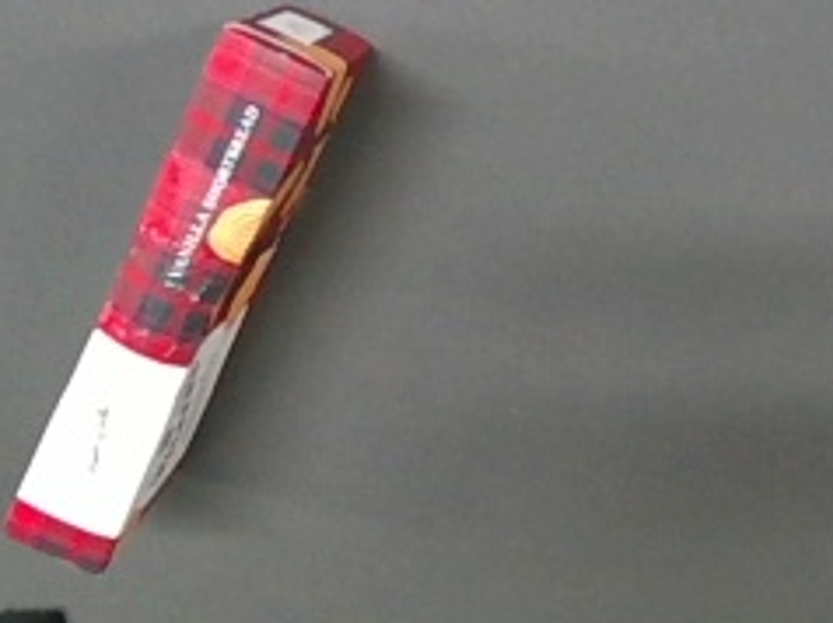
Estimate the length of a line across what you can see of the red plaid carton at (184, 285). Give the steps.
Real size ≈ 4.9 cm
Opposite edges: (126, 258), (246, 314)
Apparent size = √((246 − 126)² + (314 − 258)²) = 132 px
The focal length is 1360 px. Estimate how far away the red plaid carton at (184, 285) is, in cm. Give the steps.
Depth = focal length × real size ÷ apparent size = 1360 × 4.9 ÷ 132 = 50.5 cm
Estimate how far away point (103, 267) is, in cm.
58.4
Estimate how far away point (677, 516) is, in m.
0.593
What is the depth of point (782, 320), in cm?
57.5
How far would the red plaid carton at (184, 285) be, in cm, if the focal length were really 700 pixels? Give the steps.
Depth = focal length × real size ÷ apparent size = 700 × 4.9 ÷ 132 = 26.0 cm
